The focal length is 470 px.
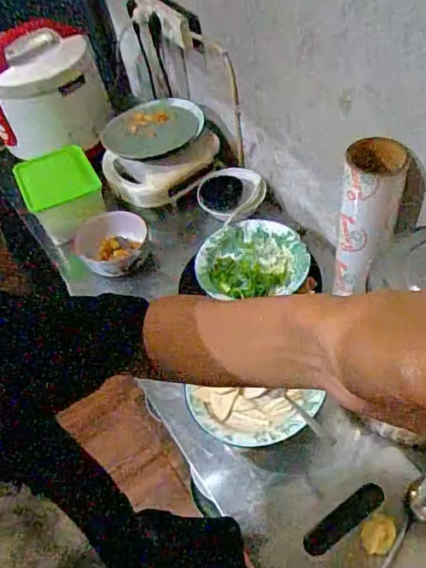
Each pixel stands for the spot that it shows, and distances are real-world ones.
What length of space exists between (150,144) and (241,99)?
0.712 feet

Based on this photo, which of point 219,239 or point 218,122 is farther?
point 218,122

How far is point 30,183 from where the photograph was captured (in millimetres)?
1071

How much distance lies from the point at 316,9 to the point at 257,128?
32.0 centimetres

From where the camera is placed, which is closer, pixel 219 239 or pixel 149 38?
pixel 219 239

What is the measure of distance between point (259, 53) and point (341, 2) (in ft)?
0.81

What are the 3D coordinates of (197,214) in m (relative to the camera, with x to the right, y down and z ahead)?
(-0.031, -0.155, 1.088)

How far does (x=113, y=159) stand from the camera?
3.521 feet

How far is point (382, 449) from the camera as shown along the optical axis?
681mm

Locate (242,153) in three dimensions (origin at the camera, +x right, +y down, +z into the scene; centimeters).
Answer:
(7.1, -29.0, 107.4)

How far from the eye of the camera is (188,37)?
100.8cm

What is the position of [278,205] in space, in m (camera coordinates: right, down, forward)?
(0.151, -0.174, 1.064)

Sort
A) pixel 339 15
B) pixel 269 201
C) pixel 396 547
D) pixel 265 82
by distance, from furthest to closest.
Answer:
pixel 269 201 > pixel 265 82 > pixel 339 15 > pixel 396 547

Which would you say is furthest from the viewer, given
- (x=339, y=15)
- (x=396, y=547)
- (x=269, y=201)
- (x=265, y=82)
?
(x=269, y=201)

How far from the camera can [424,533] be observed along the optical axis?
22.51 inches

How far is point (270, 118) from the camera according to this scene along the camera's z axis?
94.1cm

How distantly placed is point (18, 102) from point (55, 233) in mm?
287

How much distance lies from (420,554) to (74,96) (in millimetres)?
1066

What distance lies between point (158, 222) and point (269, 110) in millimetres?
363

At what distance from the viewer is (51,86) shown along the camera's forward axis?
107.0 centimetres

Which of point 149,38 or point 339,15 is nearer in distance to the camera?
point 339,15

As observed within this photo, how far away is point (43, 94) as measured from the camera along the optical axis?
1067 millimetres

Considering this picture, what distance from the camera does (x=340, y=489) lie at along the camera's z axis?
26.03 inches
